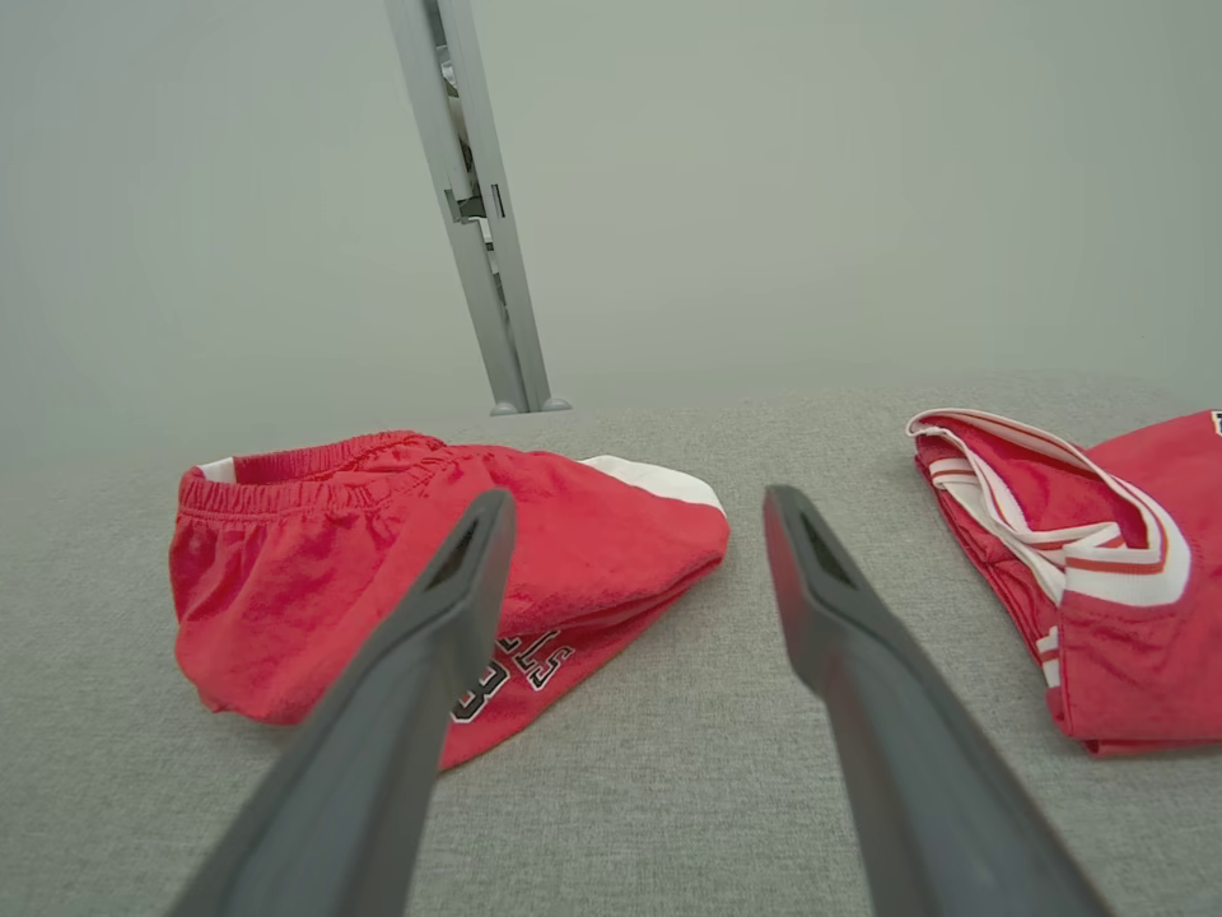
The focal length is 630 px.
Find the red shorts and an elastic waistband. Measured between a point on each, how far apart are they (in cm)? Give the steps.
Red shorts: at (313, 526), depth: about 24.8 cm
Elastic waistband: at (285, 485), depth: about 25.8 cm
Offset across the image: about 2.3 cm
Depth offset = 25.8 - 24.8 = 1.0 cm
Straight-line distance = sqrt(offset across the image^2 + depth offset^2) = sqrt(2.3^2 + 1.0^2) = 2.5 cm
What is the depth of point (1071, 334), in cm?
73.2
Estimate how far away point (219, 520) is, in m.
0.254
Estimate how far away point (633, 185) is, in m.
0.676
